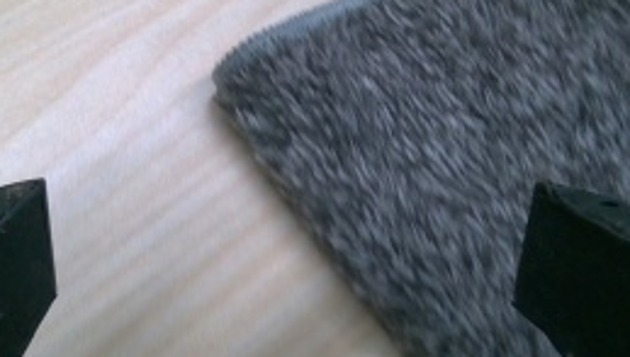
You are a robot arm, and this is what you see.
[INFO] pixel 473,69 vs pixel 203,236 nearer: Pixel 203,236.
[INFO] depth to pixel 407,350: 13.0 centimeters.
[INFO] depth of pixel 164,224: 12.9 centimeters.
